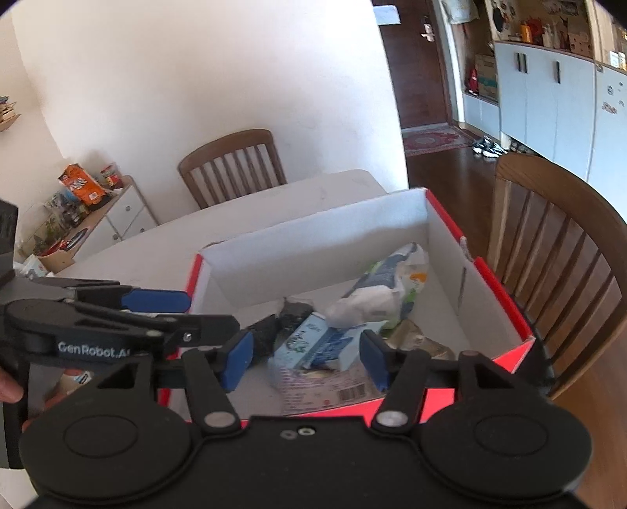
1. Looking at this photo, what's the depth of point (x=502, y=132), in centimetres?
Maybe 185.0 cm.
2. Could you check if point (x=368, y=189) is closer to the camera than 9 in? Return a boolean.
false
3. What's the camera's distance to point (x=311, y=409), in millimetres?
Roughly 220 mm from the viewpoint.
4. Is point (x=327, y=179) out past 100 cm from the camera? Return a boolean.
false
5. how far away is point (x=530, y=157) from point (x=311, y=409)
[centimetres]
Approximately 61.0 cm.
